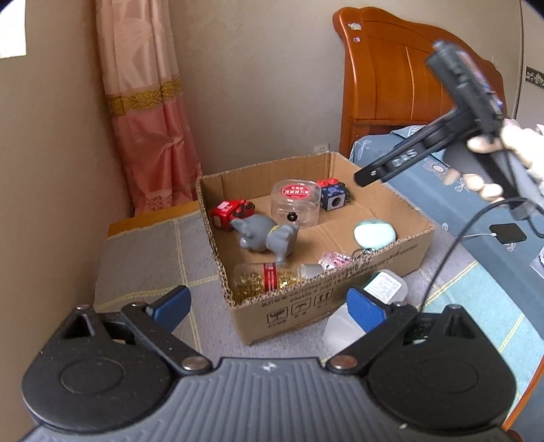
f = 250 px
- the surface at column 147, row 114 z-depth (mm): 563
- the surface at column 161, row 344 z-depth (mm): 66
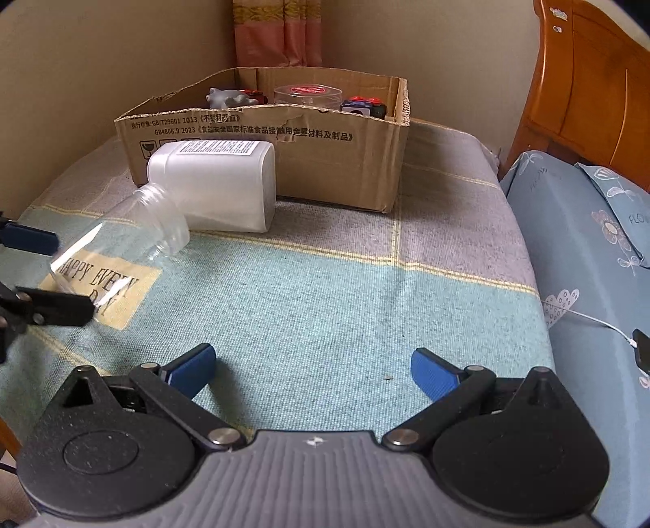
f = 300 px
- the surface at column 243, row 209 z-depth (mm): 192
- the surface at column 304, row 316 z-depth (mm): 168
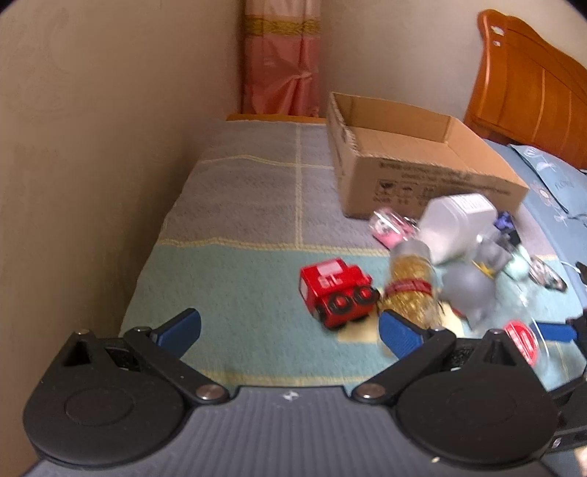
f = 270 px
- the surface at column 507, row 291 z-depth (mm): 229
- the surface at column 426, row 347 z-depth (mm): 79
